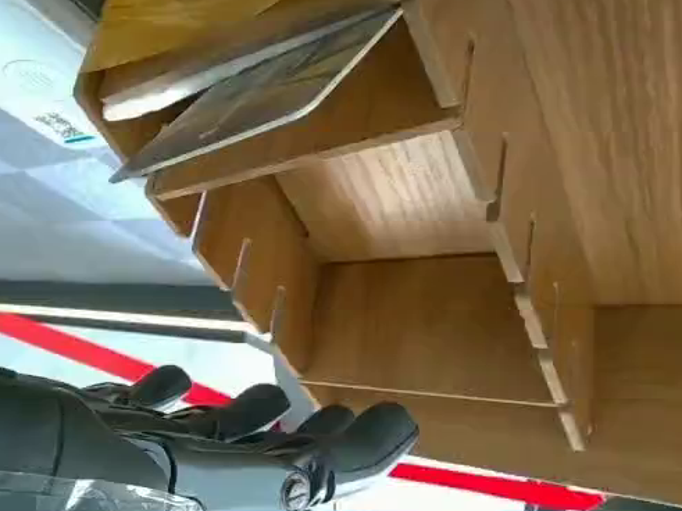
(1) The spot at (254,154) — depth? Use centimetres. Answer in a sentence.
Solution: The distance from the camera to the spot at (254,154) is 15 cm.
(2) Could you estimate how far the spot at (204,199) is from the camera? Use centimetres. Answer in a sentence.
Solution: Seen from the camera, the spot at (204,199) lies at a depth of 20 cm.
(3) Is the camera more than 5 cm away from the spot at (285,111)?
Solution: Yes.
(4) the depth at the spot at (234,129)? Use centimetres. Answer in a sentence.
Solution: The distance between the lens and the spot at (234,129) is 9 cm.
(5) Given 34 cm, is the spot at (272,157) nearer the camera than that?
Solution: Yes.
